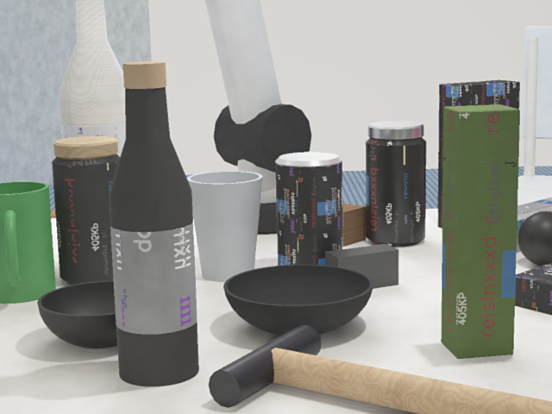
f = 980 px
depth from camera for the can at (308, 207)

Roughly 37.3 in from the viewpoint.

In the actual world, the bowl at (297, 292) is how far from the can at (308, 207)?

Somewhere around 3.9 in.

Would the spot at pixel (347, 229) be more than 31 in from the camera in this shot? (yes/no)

Yes

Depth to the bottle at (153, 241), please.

That's 27.2 in.

